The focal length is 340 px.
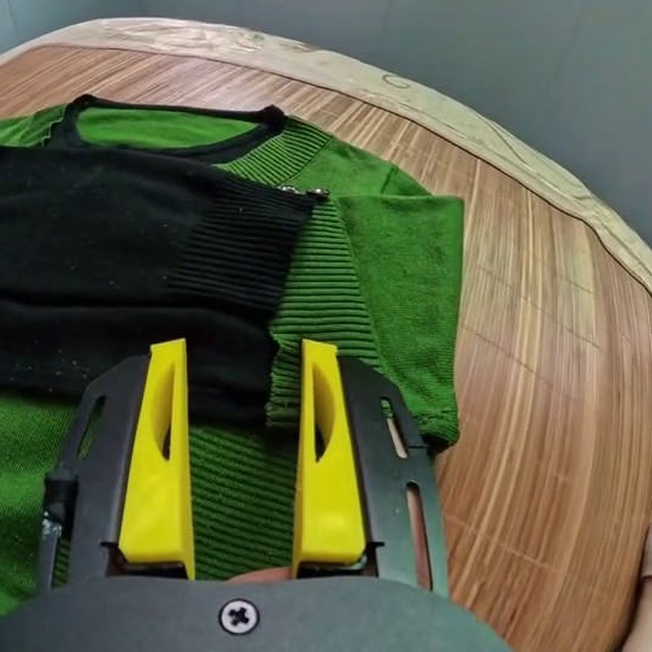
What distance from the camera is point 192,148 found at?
264 mm

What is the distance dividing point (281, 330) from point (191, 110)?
0.934ft

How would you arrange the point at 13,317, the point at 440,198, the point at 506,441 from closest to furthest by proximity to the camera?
the point at 13,317 → the point at 506,441 → the point at 440,198

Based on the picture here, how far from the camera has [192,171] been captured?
0.232 m

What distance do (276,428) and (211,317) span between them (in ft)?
0.239

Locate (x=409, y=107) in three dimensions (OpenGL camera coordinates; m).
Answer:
(0.123, 0.288, -0.402)

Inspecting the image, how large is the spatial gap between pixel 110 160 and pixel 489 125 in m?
0.508

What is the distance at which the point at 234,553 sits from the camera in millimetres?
134

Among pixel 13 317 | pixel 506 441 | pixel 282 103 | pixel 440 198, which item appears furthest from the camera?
pixel 282 103

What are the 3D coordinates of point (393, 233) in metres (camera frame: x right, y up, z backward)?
(0.051, 0.068, -0.247)

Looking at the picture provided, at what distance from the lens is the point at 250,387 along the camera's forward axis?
169mm

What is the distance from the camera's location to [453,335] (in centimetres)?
21.4

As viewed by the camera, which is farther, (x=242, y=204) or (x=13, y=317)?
(x=242, y=204)

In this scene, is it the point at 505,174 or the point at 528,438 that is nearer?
the point at 528,438

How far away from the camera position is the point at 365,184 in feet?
0.897

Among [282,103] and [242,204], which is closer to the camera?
[242,204]

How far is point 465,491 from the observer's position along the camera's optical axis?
18.4 cm

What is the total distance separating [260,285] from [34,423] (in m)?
0.156

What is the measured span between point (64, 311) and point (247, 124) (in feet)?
0.830

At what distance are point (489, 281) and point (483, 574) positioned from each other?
8.45 inches

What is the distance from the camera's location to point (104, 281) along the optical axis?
0.586 ft

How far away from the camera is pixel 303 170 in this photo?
0.900 feet

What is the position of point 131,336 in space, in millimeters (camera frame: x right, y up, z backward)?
(-108, -4, -167)
